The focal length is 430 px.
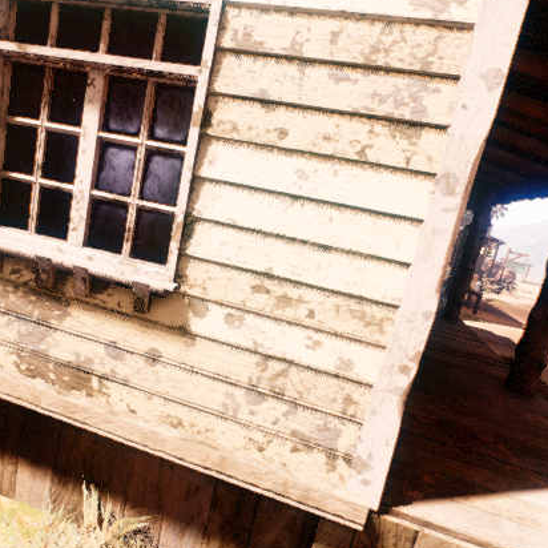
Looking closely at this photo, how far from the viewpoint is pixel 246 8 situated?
2.16 m

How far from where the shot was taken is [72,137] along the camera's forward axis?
1075 cm

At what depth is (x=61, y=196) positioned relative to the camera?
26.2 ft

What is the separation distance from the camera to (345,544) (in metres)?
2.32

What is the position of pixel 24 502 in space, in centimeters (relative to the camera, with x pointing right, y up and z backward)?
(-181, -165, -290)

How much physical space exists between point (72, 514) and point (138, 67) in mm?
2856

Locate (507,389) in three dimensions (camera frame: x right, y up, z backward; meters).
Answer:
(2.58, -1.30, -4.92)

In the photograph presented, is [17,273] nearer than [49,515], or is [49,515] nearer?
[17,273]

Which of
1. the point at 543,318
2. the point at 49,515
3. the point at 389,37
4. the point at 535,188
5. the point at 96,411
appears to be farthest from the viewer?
the point at 535,188

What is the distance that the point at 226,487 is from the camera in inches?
101

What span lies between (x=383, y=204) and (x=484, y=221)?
23.8 feet

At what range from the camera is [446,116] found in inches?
79.7

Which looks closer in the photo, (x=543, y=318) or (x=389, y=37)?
(x=389, y=37)

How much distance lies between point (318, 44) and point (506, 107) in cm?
324

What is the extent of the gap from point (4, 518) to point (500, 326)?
1672 centimetres

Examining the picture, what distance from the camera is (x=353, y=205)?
2136 mm

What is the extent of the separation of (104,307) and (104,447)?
0.99 metres

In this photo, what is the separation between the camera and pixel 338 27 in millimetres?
2085

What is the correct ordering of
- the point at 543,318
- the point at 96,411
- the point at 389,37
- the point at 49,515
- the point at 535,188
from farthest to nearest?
the point at 535,188, the point at 543,318, the point at 49,515, the point at 96,411, the point at 389,37

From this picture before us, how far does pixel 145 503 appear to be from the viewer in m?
2.69

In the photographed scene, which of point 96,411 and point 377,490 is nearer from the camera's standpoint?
point 377,490

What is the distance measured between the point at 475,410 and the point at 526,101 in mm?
3053

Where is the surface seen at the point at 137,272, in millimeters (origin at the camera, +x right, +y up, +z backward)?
(-781, 8, -2365)
